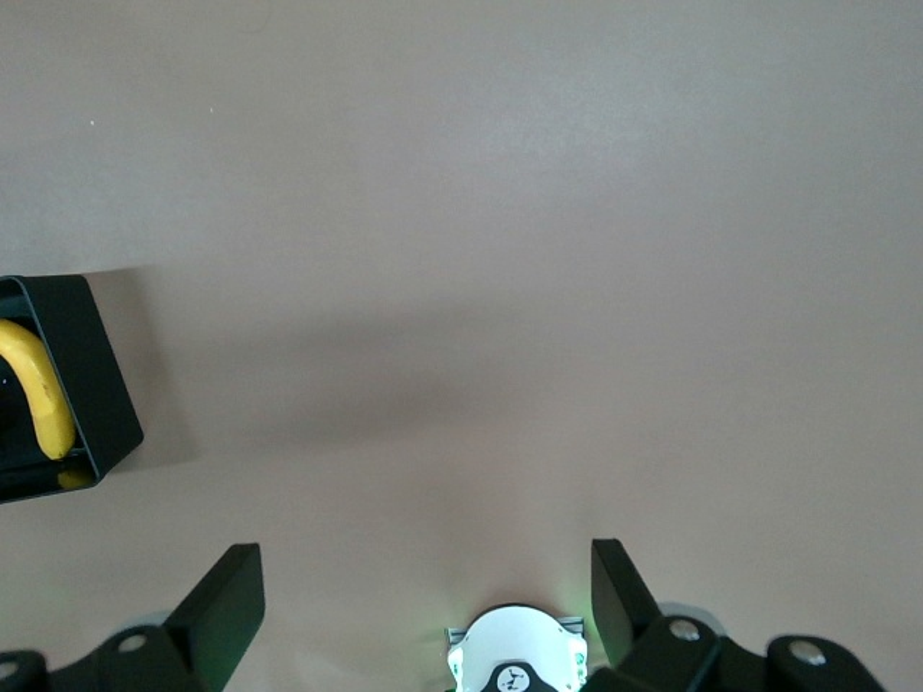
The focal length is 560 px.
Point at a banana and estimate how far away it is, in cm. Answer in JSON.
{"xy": [23, 352], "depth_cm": 62.7}
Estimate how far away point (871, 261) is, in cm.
60.5
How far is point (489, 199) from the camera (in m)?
0.61
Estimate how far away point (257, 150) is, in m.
0.61
